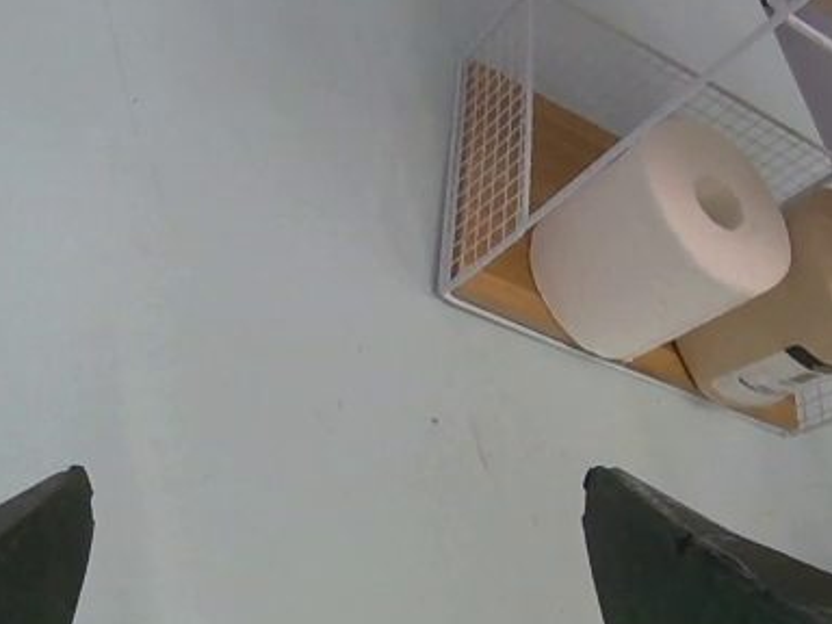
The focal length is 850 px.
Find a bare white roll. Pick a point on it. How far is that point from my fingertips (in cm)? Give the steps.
Where the fingertips would meet: at (334, 478), depth ≈ 14.9 cm
Bare white roll: at (672, 235), depth ≈ 43.9 cm
Ahead = object depth − fingertip depth = 43.9 − 14.9 = 29.0 cm
Right of the fingertips ≈ 17.2 cm
Down from the fingertips ≈ -9.2 cm
Straight-line distance = √(ahead² + right² + down²) = √(29.0² + 17.2² + (-9.2)²) = 34.9 cm
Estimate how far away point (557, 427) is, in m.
0.506
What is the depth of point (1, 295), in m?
0.382
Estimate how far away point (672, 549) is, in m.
0.107
